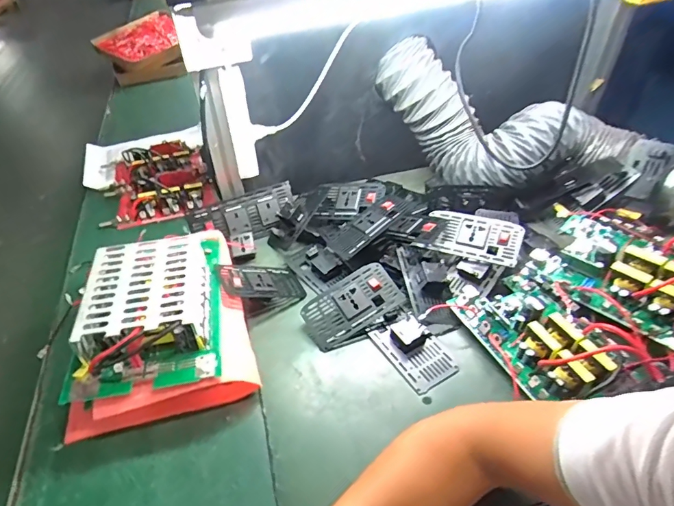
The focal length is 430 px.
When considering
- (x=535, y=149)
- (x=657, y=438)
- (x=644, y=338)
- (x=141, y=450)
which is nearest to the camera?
(x=657, y=438)

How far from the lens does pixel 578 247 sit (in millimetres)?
658

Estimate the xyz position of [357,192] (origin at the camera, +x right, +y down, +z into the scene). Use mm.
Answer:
(33, -103, 730)

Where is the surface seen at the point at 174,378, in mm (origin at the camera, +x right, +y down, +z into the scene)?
(-190, 146, 483)

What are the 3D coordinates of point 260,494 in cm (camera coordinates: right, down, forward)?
(-8.1, 25.3, 44.3)

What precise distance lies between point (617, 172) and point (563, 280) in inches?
8.70

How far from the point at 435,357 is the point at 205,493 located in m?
0.31

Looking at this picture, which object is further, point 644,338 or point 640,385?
point 644,338

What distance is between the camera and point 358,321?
585mm

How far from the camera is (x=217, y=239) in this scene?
0.65 meters

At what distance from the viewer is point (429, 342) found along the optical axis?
0.57 m

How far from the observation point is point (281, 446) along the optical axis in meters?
0.48

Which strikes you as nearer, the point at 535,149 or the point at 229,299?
the point at 229,299

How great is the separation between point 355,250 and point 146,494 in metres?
0.39

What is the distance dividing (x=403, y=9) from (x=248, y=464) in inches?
25.05

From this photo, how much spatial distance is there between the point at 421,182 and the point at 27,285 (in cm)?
72.1

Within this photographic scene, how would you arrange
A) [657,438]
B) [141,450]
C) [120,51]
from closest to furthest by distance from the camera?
[657,438]
[141,450]
[120,51]

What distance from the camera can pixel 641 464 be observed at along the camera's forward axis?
0.904 feet

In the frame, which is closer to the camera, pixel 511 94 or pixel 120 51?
pixel 511 94

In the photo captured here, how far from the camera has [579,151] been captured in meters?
0.72

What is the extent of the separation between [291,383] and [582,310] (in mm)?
384

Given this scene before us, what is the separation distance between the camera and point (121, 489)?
44.6 centimetres

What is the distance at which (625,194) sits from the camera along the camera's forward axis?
69.3 centimetres
